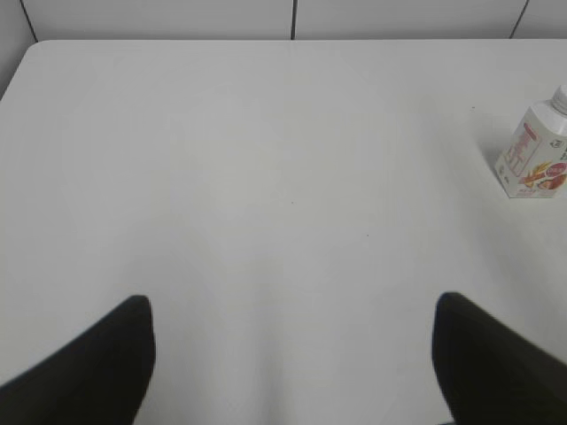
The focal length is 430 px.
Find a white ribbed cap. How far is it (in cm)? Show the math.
Position in the image: (560, 97)
Opposite edges: (559, 88), (559, 111)
Size in the image = 111 − 88 = 23 px
Real size ≈ 2.2 cm
Depth = focal length × real size ÷ size in the image = 430 × 2.2 ÷ 23 = 41.1 cm
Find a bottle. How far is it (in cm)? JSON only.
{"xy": [532, 167], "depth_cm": 40.2}
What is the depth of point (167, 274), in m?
0.371
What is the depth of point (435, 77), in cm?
56.6
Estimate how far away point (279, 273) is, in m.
0.372
